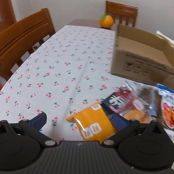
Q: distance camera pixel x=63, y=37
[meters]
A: 0.379 m
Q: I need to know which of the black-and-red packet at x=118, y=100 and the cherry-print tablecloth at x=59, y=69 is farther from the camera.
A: the cherry-print tablecloth
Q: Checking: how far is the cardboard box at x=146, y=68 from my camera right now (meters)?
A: 0.202 m
